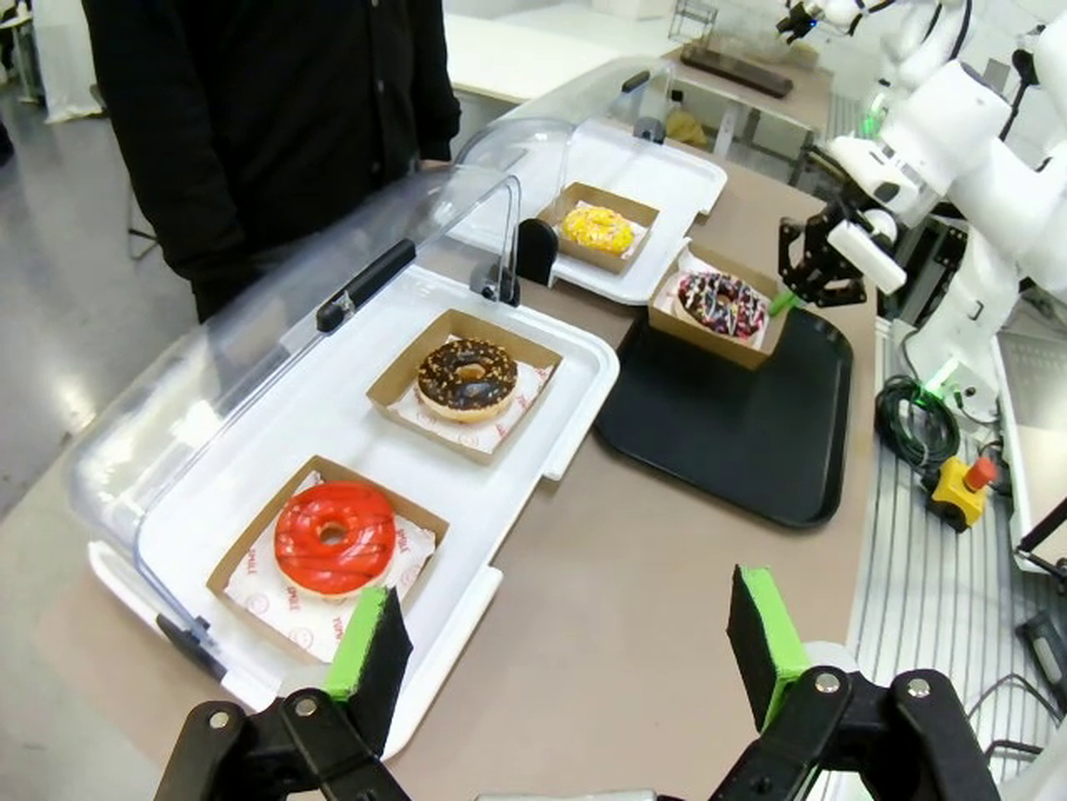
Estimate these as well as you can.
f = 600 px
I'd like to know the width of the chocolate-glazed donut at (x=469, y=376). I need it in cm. Approximately 8.9 cm.
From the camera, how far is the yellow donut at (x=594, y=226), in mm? Depth: 715 mm.
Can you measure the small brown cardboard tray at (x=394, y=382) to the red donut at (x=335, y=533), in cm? They're about 16.2 cm apart.
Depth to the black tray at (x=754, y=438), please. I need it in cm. Approximately 57.5 cm.
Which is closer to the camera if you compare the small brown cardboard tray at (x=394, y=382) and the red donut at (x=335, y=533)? Closer: the red donut
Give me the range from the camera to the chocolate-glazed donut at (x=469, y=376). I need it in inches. The chocolate-glazed donut at (x=469, y=376) sits about 21.2 in away.
